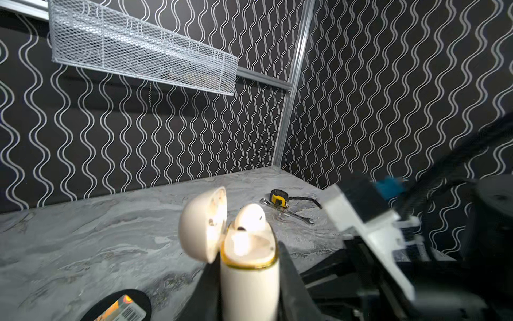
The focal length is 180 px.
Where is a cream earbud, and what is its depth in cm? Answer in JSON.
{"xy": [252, 212], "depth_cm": 8.6}
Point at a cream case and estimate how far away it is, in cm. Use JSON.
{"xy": [246, 243], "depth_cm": 7.0}
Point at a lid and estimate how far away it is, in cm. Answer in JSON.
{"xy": [203, 213], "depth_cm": 7.4}
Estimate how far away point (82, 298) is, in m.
0.267
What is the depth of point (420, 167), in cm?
58.9
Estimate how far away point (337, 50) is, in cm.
78.6
